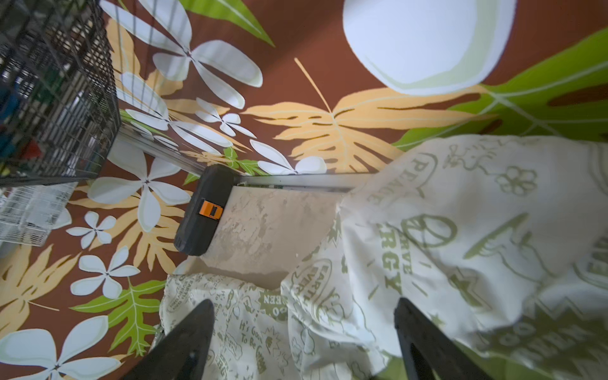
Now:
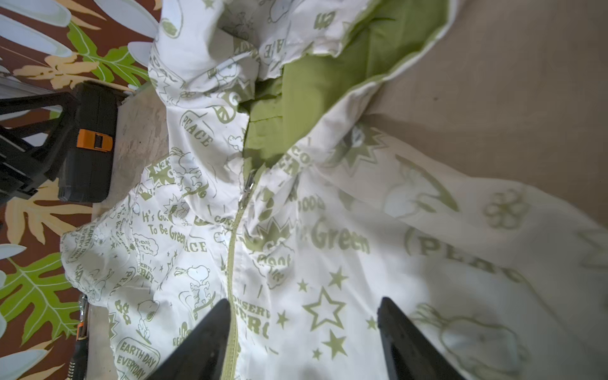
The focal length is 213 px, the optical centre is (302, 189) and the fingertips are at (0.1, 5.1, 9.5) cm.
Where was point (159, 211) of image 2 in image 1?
[254, 327]
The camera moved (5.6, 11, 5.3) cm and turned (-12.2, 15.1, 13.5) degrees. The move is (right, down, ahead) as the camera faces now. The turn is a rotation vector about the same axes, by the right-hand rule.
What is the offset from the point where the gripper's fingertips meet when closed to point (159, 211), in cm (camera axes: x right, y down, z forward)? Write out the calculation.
Same point in image 1: (254, 327)
Lens distortion: small, but non-square pixels can throw off triangulation
Depth ≈ 26.4 cm
Right of the camera = (x - centre x) * depth / focal length = (159 - 302) * 26.4 / 213 = -17.7 cm
Down from the camera = (y - centre y) * depth / focal length = (211 - 189) * 26.4 / 213 = 2.7 cm
Offset = (right, down, depth) - fingertips = (-17.7, 2.7, 26.4) - (0.1, 5.1, 9.5) = (-17.8, -2.4, 16.9) cm
Would the fingertips close on that exact spot? no
